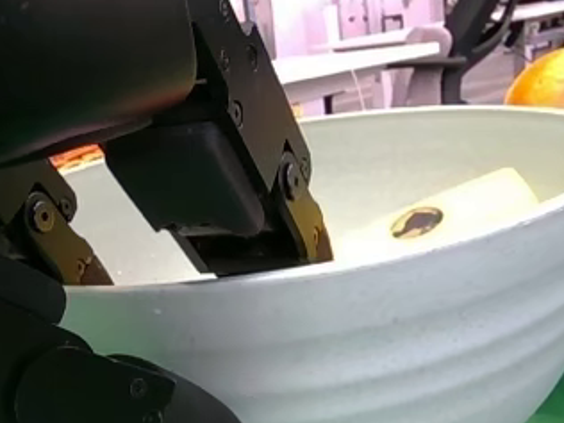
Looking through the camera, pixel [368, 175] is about 324 millimetres away.
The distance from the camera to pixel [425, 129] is 309 millimetres.
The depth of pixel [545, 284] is 157 millimetres.
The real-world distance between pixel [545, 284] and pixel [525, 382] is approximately 23 millimetres.
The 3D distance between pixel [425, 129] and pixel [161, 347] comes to 196 millimetres.
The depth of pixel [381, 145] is 323 millimetres.
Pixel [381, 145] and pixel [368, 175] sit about 14 millimetres from each other.
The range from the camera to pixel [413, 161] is 315 millimetres.
